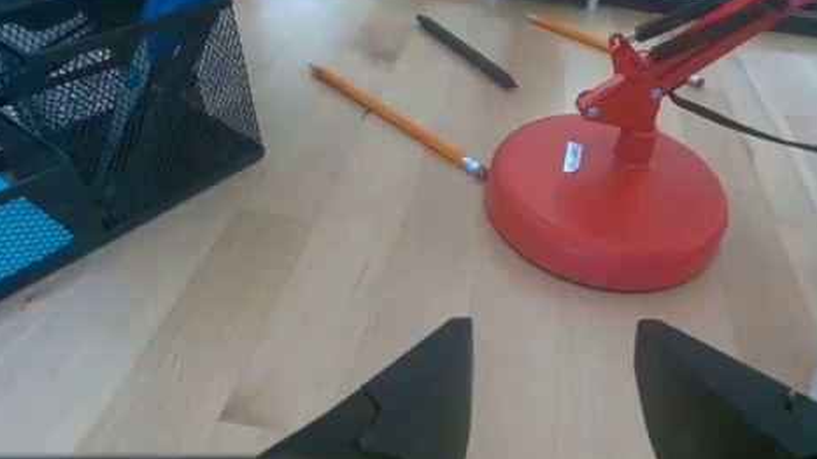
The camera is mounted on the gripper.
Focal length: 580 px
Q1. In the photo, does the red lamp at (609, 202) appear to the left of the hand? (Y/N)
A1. N.

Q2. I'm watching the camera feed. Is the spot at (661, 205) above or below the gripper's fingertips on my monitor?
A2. Above.

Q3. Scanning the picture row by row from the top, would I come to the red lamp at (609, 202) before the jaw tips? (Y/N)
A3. Y.

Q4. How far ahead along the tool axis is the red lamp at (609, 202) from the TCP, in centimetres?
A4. About 22cm.

